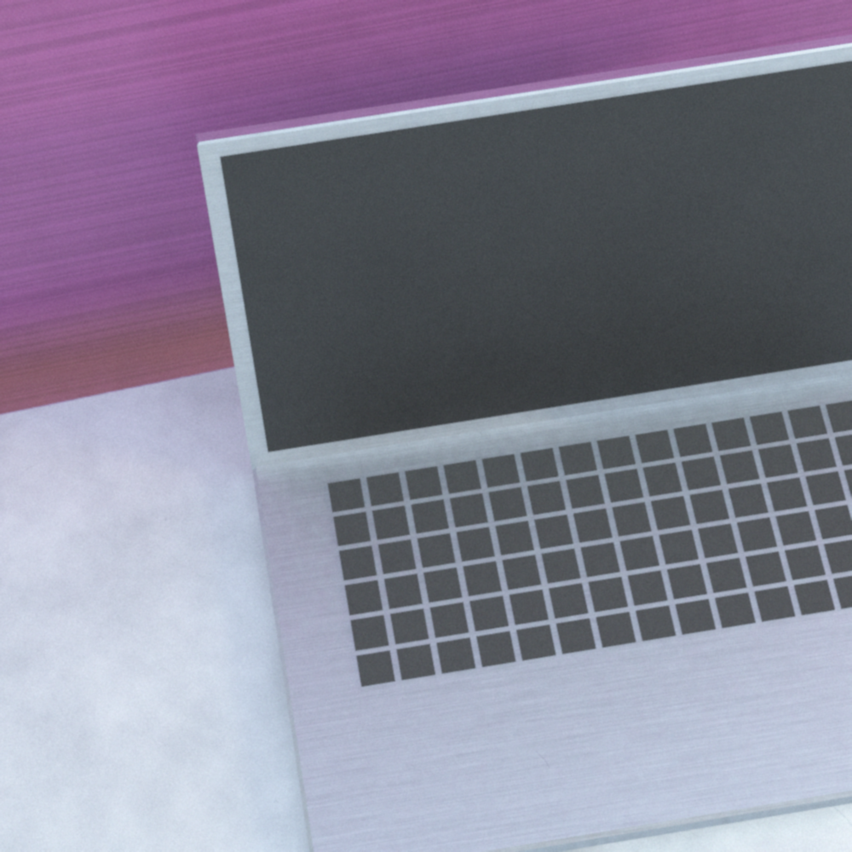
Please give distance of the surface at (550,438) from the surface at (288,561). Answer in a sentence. The distance of the surface at (550,438) from the surface at (288,561) is about 14 cm.
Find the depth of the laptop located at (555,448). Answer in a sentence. From the lens, the laptop located at (555,448) is about 137 cm away.
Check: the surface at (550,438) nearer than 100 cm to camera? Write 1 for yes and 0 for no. 0
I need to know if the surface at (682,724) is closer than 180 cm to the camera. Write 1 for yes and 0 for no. 1
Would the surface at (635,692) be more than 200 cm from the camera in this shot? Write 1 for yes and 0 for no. 0
